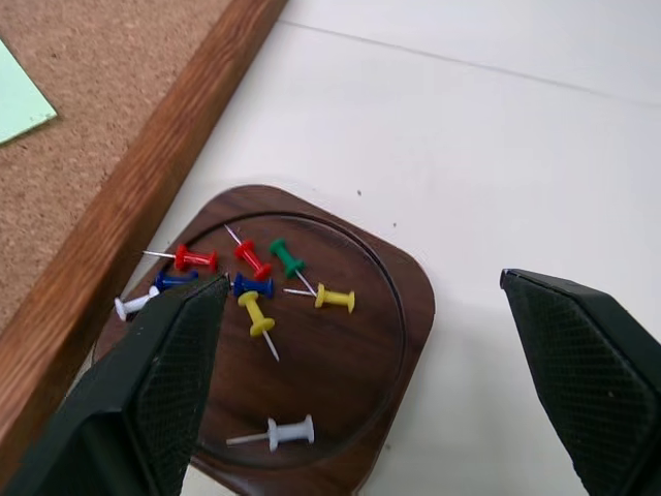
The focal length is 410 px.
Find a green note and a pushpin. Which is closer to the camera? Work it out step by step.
Green note: at (26, 109), depth ≈ 15.6 cm
Pushpin: at (285, 433), depth ≈ 11.5 cm
Comparison: 11.5 < 15.6
Closer: pushpin
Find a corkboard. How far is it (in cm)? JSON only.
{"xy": [104, 61], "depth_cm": 17.6}
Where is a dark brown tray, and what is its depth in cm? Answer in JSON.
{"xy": [345, 367], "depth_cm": 12.6}
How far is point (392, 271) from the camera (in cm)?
14.4
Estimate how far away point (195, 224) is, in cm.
14.3
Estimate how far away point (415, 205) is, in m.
0.174
